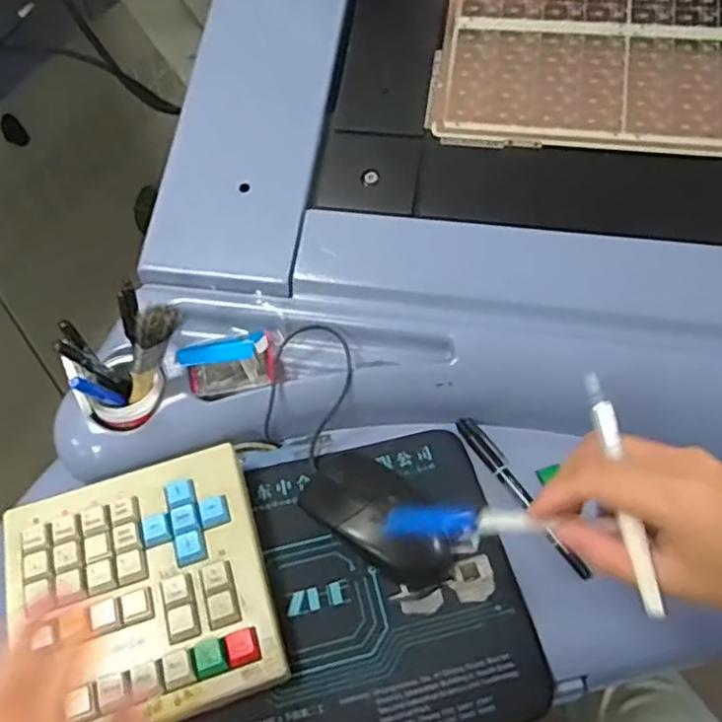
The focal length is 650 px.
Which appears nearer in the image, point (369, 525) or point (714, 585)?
point (714, 585)

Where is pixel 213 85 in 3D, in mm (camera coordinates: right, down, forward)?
(-126, -236, 555)

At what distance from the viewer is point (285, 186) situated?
1.736 feet

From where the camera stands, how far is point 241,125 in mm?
545

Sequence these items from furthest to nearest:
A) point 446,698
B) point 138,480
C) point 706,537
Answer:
point 138,480, point 446,698, point 706,537

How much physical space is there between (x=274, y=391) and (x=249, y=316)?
0.218 feet

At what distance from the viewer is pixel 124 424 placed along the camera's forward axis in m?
0.481

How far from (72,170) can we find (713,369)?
0.990 m

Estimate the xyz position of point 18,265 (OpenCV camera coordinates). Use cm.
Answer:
(-53.0, -14.7, 100.2)

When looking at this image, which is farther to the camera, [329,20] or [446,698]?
[329,20]

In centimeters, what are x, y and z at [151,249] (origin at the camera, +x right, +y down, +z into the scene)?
(-16.8, -9.0, 51.9)

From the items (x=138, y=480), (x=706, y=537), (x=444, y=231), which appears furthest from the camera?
(x=444, y=231)

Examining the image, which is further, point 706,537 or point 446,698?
point 446,698

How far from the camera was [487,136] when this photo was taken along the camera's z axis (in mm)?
519

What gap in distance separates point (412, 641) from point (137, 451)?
24.1 cm

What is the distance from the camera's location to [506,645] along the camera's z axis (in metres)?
0.404

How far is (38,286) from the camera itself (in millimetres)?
1053

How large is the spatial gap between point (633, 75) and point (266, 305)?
0.351 metres

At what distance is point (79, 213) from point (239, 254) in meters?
0.707

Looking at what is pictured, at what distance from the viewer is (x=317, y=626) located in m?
0.415

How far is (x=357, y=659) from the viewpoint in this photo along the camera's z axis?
15.88 inches

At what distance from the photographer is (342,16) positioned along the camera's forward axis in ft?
1.859

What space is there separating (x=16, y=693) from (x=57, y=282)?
3.135 ft
